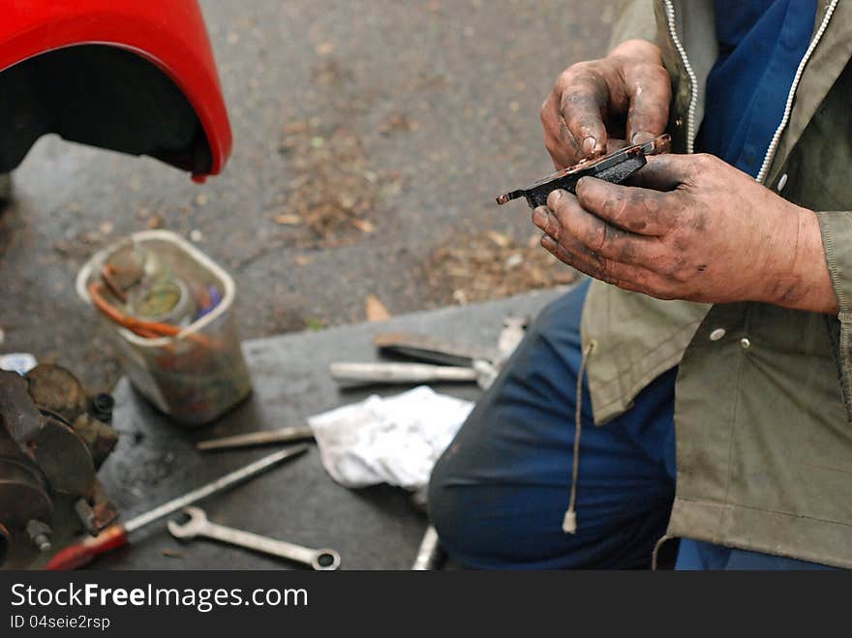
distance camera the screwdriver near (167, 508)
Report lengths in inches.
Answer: The depth is 52.2 inches.
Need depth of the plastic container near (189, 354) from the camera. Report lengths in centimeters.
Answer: Roughly 135.3 centimeters from the viewpoint.
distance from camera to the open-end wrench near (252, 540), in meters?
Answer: I'd estimate 1.300 meters.
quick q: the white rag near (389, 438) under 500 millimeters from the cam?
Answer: no
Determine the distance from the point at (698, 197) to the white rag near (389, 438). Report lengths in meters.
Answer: Around 0.530 meters.
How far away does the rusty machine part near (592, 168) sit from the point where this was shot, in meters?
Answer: Somewhere near 0.943 meters.
